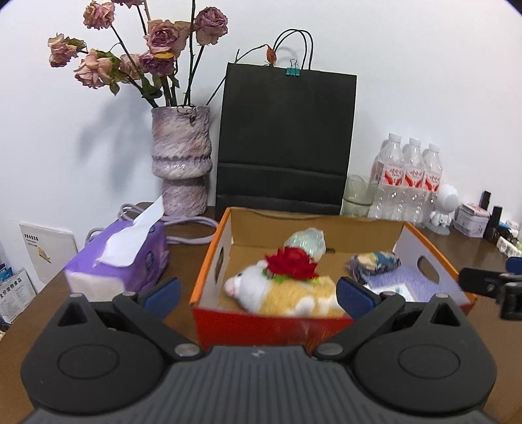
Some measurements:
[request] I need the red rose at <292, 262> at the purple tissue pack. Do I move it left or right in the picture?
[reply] left
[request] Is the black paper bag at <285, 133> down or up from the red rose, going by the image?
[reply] up
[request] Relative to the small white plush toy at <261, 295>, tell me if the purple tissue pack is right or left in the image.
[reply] left
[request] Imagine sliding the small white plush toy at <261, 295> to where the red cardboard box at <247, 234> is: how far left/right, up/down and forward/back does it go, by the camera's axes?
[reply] left by 2.3 centimeters, up by 4.9 centimeters, forward by 18.4 centimeters
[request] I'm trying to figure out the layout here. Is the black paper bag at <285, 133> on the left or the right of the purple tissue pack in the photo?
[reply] right
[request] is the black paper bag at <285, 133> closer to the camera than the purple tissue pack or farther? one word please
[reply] farther
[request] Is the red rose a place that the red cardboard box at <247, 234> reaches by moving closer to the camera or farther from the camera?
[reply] closer
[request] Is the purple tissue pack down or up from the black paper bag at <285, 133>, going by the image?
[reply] down
